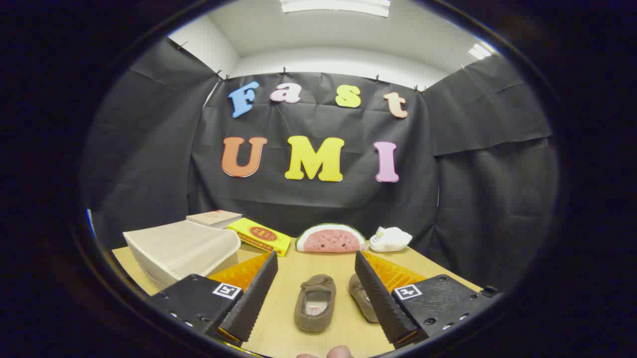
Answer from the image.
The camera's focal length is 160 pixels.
Pick the nearer of the spot at (440, 241) and the beige book at pixel (215, 218). Use a full sentence.

Of the spot at (440, 241) and the beige book at pixel (215, 218), the camera is closer to the beige book at pixel (215, 218).

Say the depth of the yellow carton at pixel (260, 236). Roughly is fine. Use a full sentence.

The range from the camera to the yellow carton at pixel (260, 236) is 58 centimeters.

What's the camera's distance to the spot at (371, 108)? Roughly is fine. Use a full sentence.

In camera coordinates, the spot at (371, 108) has a depth of 104 centimeters.

How far off is the spot at (248, 77) from whoever took this picture? Roughly is fine. Use a full sentence.

From the lens, the spot at (248, 77) is about 102 centimeters away.

Would the spot at (204, 172) be more than 200 centimeters from the camera in this shot?

no

How far does the spot at (413, 96) lie from the point of view of this shot? Roughly is fine. Use a full sentence.

Judging by eye, the spot at (413, 96) is 106 centimeters from the camera.

Can you tell how far the spot at (399, 174) is from the camera? Roughly is fine. Use a full sentence.

The camera is separated from the spot at (399, 174) by 100 centimeters.

Q: distance between the spot at (204, 172) and the spot at (440, 241)? Roughly is fine. Use a full sentence.

The straight-line distance between the spot at (204, 172) and the spot at (440, 241) is 171 centimeters.

